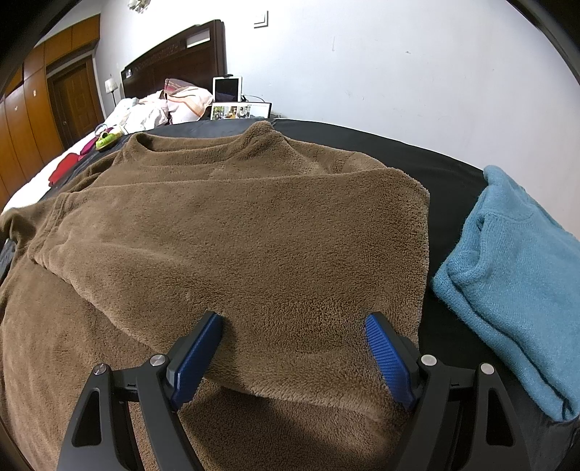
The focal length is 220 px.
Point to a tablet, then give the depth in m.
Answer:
[227, 89], 0.723 m

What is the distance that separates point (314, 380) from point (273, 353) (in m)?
0.023

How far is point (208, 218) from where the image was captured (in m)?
0.156

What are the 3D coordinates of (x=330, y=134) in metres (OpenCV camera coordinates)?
(0.062, -0.202, 0.327)

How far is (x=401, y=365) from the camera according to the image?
0.216 feet

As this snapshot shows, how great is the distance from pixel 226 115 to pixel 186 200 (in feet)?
2.463

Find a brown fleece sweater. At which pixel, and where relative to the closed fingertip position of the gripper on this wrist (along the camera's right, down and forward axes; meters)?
(254,225), offset (-0.027, -0.057, 0.020)

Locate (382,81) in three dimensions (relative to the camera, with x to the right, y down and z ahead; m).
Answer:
(0.316, -0.619, 0.563)

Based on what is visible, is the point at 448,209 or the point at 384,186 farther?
the point at 448,209

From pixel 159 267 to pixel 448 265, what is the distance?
189 mm

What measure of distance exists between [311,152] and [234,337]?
212 mm

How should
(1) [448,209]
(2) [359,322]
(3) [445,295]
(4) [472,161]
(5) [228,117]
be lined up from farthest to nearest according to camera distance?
1. (5) [228,117]
2. (4) [472,161]
3. (1) [448,209]
4. (3) [445,295]
5. (2) [359,322]

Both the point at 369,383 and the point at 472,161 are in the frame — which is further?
the point at 472,161

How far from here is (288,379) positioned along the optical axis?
0.089 meters

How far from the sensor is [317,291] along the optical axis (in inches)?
4.61

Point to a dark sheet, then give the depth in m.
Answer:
[446, 170], 0.274 m

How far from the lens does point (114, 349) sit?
100mm

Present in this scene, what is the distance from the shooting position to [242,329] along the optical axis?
105mm

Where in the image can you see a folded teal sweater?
[515, 283]

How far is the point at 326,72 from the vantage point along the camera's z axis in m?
0.641

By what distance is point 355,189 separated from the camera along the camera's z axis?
148mm
